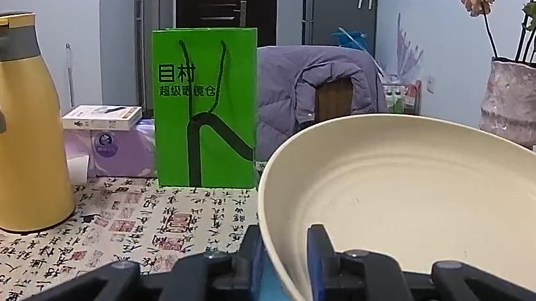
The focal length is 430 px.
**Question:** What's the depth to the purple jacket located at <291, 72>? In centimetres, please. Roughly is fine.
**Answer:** 143 cm.

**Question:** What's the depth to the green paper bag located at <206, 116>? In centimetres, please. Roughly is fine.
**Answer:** 72 cm.

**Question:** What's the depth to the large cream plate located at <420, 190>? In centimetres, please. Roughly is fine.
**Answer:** 23 cm.

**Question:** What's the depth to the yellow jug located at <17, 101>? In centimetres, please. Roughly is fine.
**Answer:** 50 cm.

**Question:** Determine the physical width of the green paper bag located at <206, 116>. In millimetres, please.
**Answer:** 179 mm.

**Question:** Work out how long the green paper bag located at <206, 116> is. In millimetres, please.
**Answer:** 278 mm.

